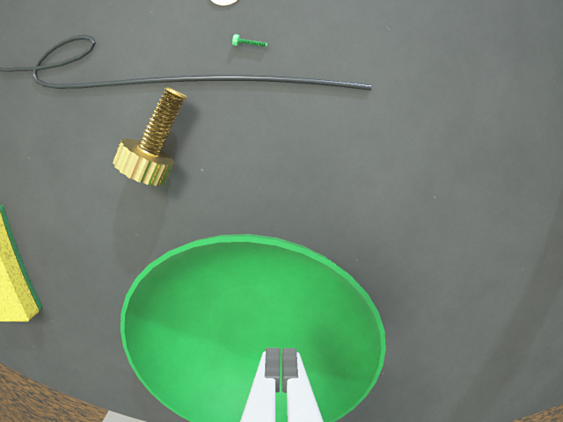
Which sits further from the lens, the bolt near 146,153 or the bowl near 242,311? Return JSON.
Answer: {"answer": "bowl"}
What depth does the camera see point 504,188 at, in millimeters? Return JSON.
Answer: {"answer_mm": 203}
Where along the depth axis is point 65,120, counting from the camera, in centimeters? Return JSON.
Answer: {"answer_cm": 19.7}
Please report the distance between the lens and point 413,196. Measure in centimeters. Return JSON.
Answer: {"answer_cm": 20.7}
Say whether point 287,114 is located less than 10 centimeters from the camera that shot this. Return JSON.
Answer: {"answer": false}
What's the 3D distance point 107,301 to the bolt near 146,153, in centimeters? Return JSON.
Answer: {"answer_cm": 14.5}
